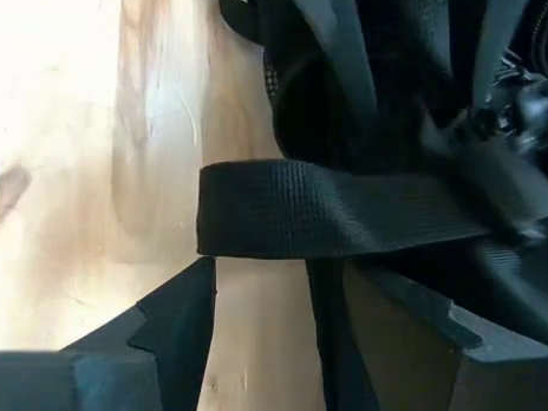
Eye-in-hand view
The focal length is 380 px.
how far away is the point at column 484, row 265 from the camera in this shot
Roughly 10.0 cm.

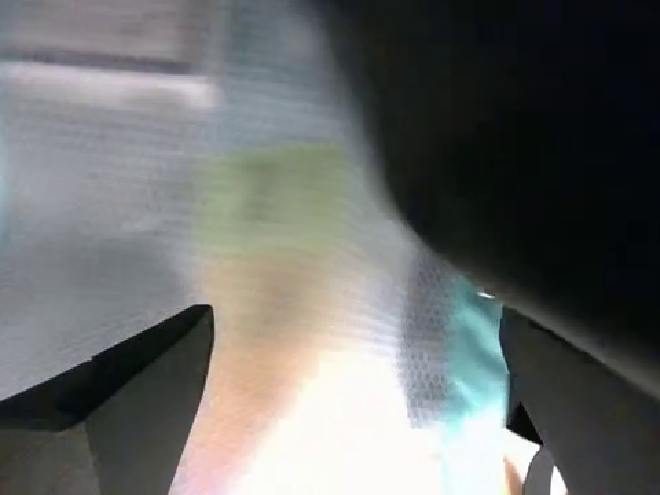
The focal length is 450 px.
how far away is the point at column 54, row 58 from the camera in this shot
Roughly 17.1 cm.

